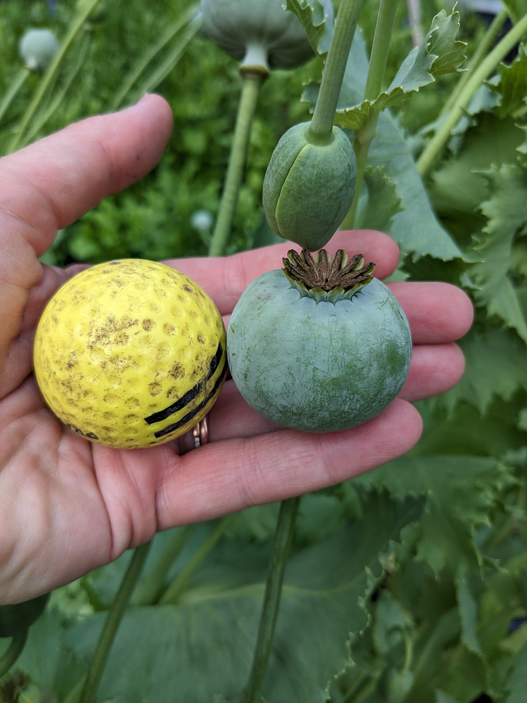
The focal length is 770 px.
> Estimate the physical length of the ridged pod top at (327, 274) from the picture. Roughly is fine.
20 millimeters.
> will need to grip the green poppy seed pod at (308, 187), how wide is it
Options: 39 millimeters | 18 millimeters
18 millimeters
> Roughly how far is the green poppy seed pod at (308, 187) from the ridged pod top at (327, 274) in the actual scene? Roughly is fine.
26 millimeters.
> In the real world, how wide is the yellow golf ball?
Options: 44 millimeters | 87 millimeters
44 millimeters
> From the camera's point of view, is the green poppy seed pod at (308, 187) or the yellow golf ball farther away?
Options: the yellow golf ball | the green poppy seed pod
the yellow golf ball
